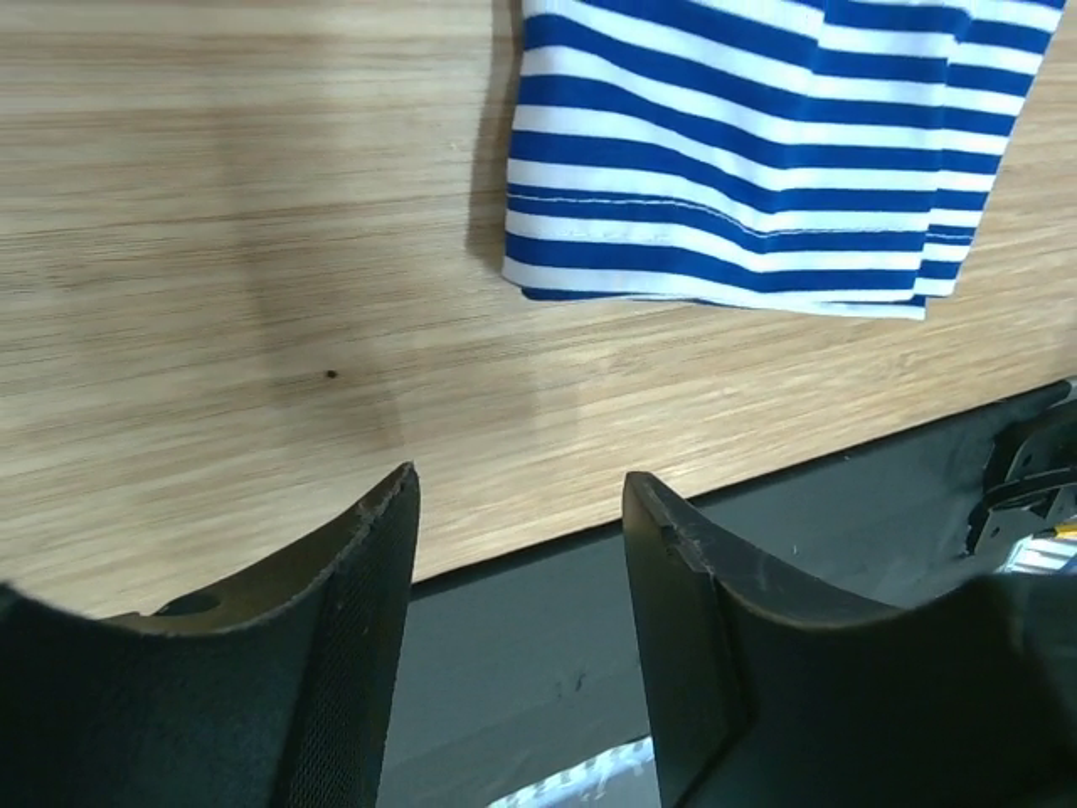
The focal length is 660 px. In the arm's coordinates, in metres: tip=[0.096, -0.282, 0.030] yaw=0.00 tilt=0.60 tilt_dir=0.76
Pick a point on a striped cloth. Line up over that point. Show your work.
Striped cloth: at (795, 155)
Spot straight below the gripper: (489, 446)
Offset right in the image: about 0.070 m
Offset up in the image: about 0.068 m
Image right, in the arm's axes = (cos(yaw), sin(yaw)) = (cos(0.00), sin(0.00)) = (1.000, 0.000)
Image up, in the arm's axes = (-sin(yaw), cos(yaw)) = (0.000, 1.000)
Move = offset right * image right + offset up * image up = 0.070 * (1.000, 0.000) + 0.068 * (0.000, 1.000) = (0.070, 0.068) m
New position = tip + move = (0.096, -0.282) + (0.070, 0.068) = (0.166, -0.214) m
Distance to move = sqrt(0.070^2 + 0.068^2) = 0.098 m
Lined up before the move (within 0.02 m)? 0.098 >= 0.02, so no
